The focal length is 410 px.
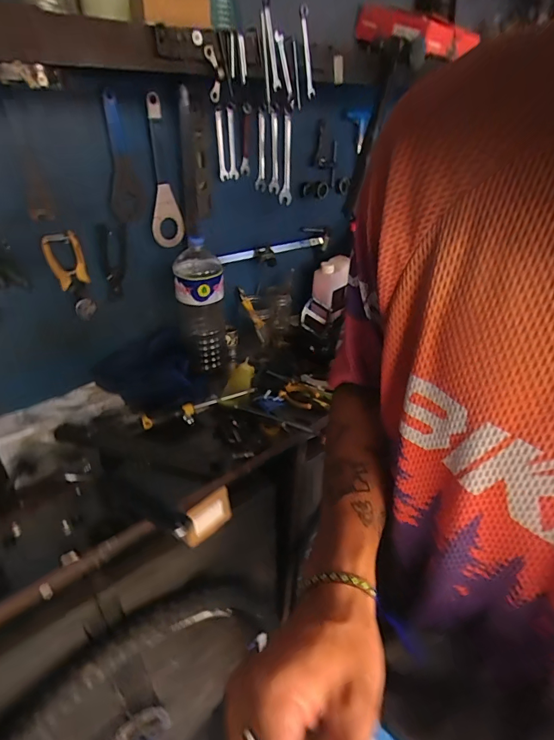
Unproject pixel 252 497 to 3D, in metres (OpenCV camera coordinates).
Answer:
(-0.048, 0.255, 0.829)

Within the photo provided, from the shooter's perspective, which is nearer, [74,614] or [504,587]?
[504,587]

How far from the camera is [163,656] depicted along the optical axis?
856 mm

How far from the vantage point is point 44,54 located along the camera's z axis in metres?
0.495

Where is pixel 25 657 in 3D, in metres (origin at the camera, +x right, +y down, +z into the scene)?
(-0.371, 0.424, 0.612)

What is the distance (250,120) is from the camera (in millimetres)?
917

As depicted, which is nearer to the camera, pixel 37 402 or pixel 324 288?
pixel 37 402

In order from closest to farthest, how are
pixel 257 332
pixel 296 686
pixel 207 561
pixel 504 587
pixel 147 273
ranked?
1. pixel 296 686
2. pixel 504 587
3. pixel 207 561
4. pixel 147 273
5. pixel 257 332

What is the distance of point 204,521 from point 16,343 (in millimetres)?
482

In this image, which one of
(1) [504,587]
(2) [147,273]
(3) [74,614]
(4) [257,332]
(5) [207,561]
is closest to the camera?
(1) [504,587]

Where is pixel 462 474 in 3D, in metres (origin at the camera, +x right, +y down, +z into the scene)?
(0.117, 0.065, 0.260)

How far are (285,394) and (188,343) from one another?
280mm

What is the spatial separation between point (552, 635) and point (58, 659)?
700 millimetres

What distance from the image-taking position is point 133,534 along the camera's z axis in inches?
23.84

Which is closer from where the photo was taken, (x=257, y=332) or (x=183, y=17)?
(x=183, y=17)

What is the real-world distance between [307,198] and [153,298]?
0.498 metres

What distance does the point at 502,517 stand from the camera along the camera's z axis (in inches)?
9.90

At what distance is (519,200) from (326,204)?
39.90 inches

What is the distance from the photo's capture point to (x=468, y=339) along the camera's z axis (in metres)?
0.236

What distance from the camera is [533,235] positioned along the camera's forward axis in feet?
0.669

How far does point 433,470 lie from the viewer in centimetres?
28.8

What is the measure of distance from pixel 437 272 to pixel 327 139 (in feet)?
3.291

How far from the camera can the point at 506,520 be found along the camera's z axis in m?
0.251
